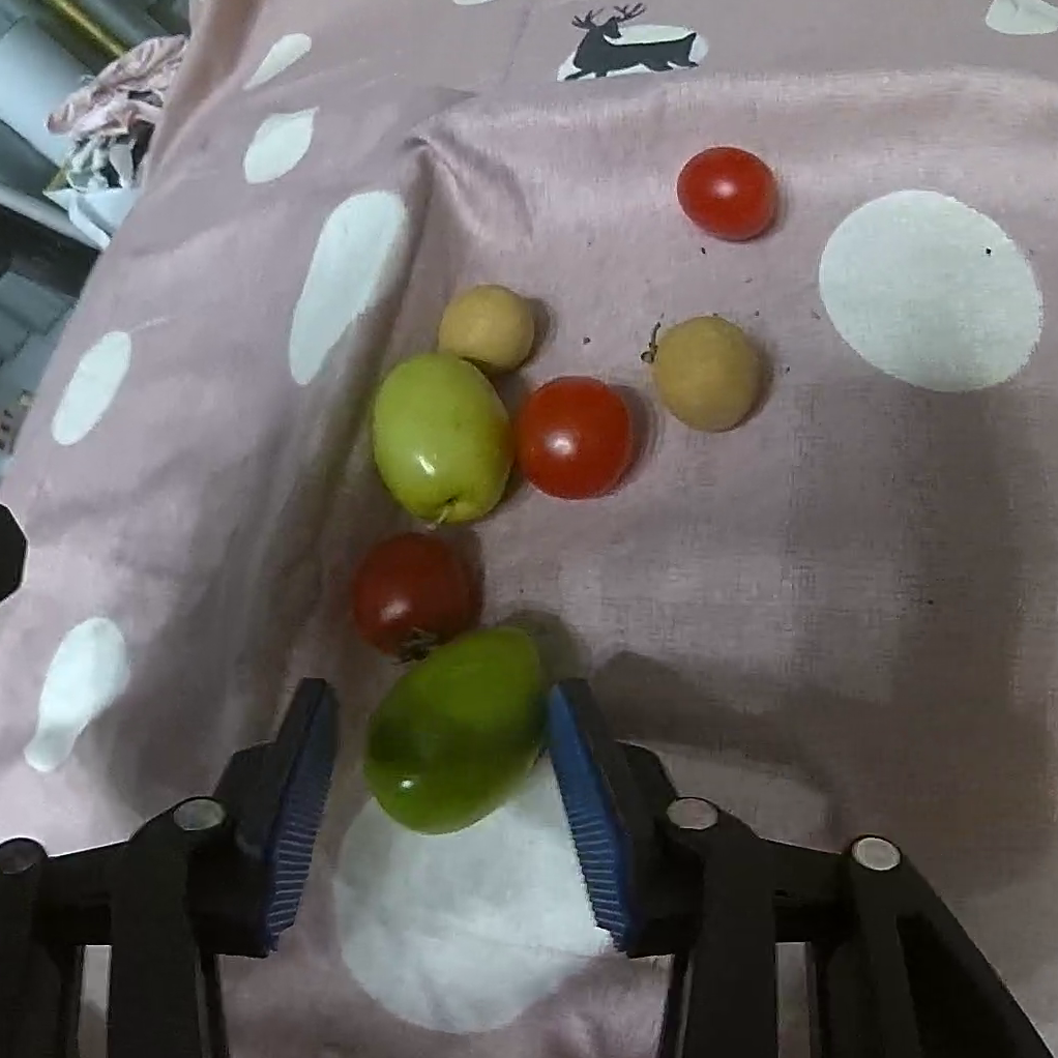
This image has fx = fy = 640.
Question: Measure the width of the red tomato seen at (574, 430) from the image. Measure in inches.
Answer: 1.0 inches

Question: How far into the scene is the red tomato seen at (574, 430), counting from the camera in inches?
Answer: 5.3 inches

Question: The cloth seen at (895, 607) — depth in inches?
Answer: 4.1 inches

